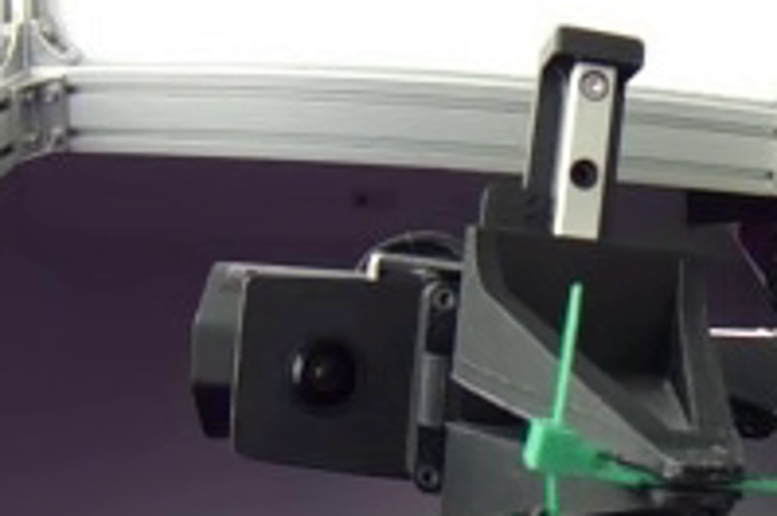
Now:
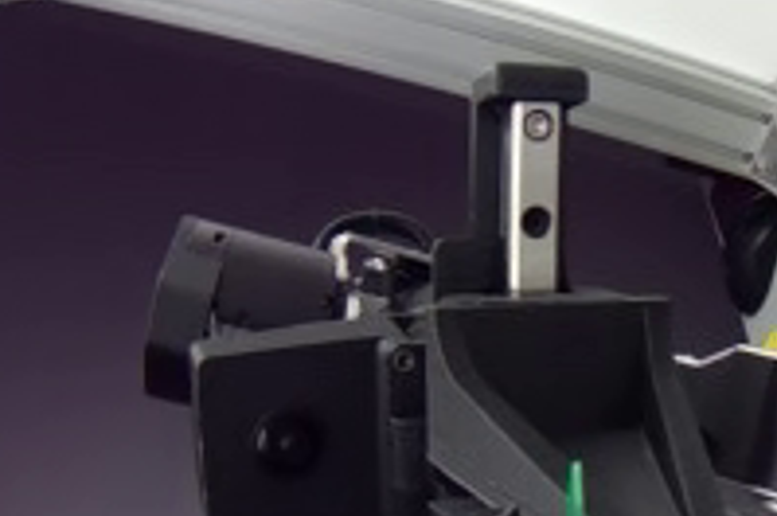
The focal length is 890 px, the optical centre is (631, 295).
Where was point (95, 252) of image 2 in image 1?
[148, 425]
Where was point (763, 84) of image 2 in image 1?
[767, 102]
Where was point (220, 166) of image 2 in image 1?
hidden
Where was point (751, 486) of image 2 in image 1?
out of view
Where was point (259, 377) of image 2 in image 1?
moved
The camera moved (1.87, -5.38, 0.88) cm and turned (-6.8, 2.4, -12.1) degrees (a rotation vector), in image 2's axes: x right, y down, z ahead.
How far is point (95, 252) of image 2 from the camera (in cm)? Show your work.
Match in image 1: (148, 425)
Lens distortion: too large to triangulate
Estimated depth ~ 160.1 cm
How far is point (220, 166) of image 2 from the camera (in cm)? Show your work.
Match in image 1: hidden, so can't triangulate
Estimated depth ~ 190.2 cm
